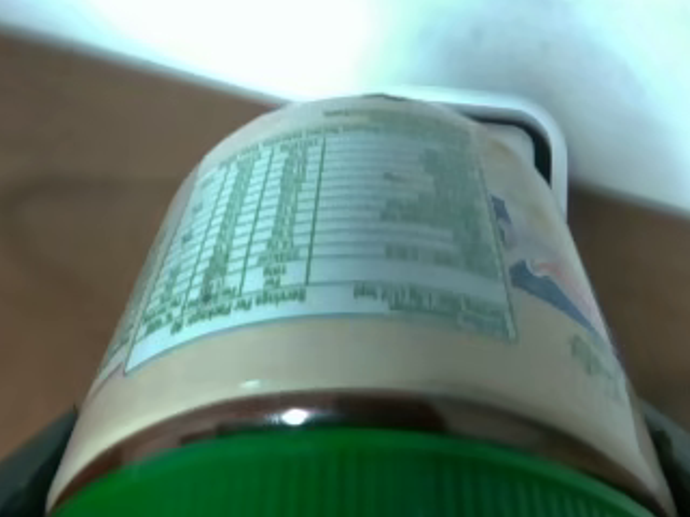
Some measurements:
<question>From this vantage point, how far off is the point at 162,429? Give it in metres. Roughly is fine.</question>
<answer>0.06 m.</answer>
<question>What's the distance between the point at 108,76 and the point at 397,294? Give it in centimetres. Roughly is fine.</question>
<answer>roughly 35 cm</answer>
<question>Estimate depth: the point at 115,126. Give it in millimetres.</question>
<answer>I'd say 363 mm.</answer>
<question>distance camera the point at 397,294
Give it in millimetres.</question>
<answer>67 mm, roughly.</answer>
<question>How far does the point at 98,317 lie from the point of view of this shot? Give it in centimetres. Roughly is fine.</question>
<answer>32 cm from the camera.</answer>
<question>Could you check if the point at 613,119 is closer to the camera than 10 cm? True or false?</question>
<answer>false</answer>
